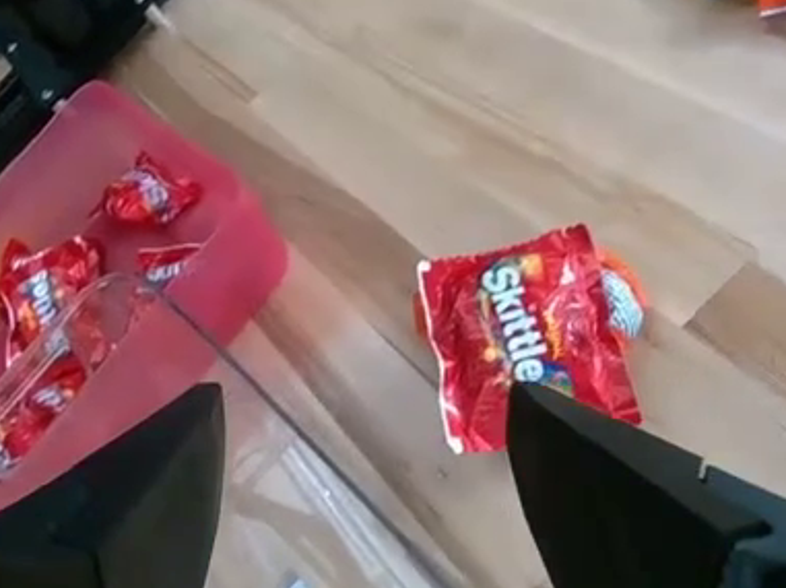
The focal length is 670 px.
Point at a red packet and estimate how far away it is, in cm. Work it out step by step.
Location: (527, 339)
Opposite edges: (438, 362), (643, 316)
Size in the image = √((643 − 438)² + (362 − 316)²) = 210 px
Actual size ≈ 8.2 cm
Depth = focal length × actual size / size in the image = 670 × 8.2 / 210 = 26.2 cm
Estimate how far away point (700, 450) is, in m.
0.246
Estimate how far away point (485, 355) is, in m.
0.266
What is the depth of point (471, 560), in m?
0.267
